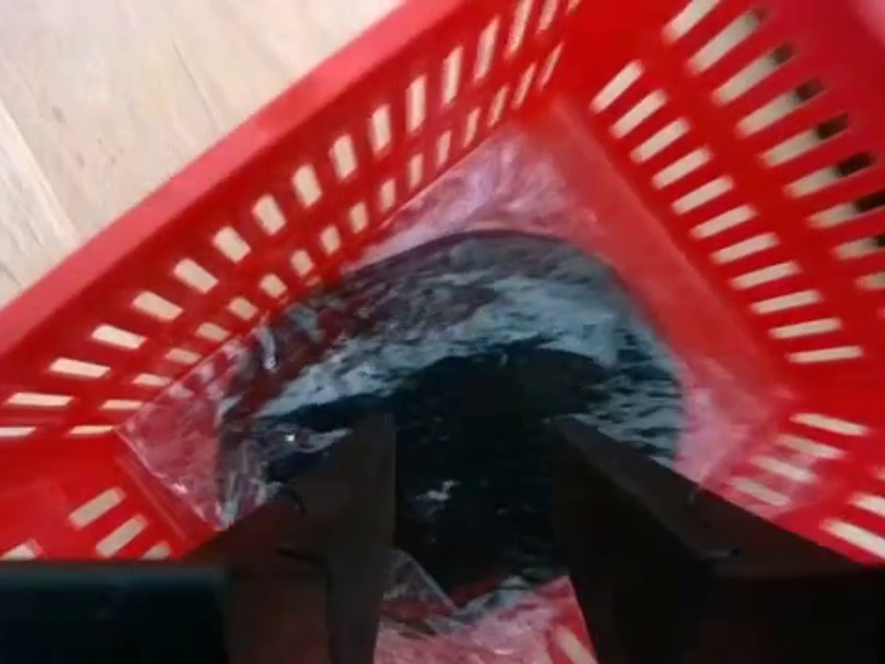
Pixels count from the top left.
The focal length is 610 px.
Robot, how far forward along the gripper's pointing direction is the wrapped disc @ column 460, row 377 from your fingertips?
0.019 m
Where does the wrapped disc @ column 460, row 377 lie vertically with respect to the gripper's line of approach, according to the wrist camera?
0.004 m up
